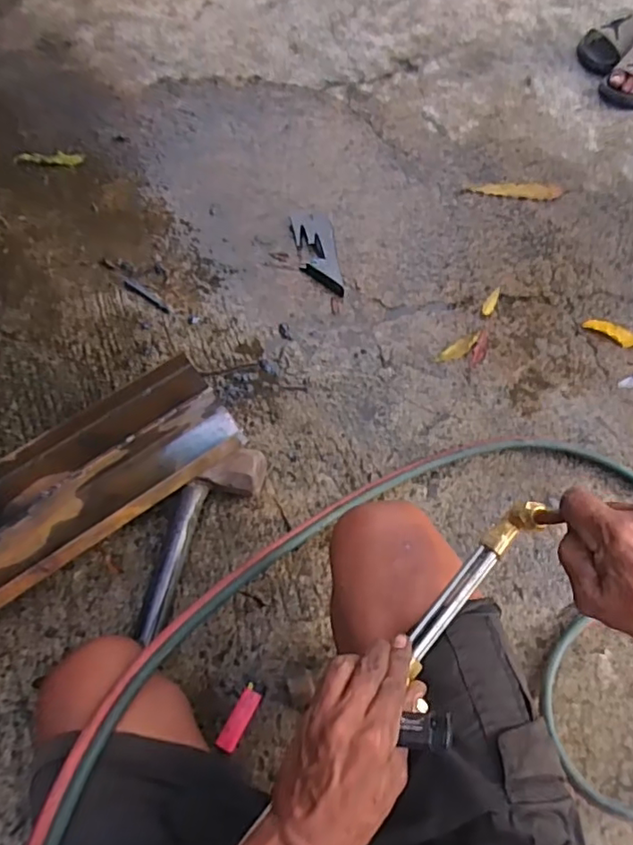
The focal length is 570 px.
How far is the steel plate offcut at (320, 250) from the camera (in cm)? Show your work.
Edges: (319, 214), (336, 295)
Real size ≈ 14.3 cm
Size in the image = √((336 - 319)² + (295 - 214)²) = 83 px
Distance = focal length · real size / size in the image = 570 · 14.3 / 83 = 98.2 cm
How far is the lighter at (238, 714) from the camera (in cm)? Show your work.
Edges: (254, 684), (219, 749)
Real size ≈ 8.7 cm
Size in the image = √((254 - 219)² + (749 - 684)²) = 74 px
Distance = focal length · real size / size in the image = 570 · 8.7 / 74 = 67.0 cm
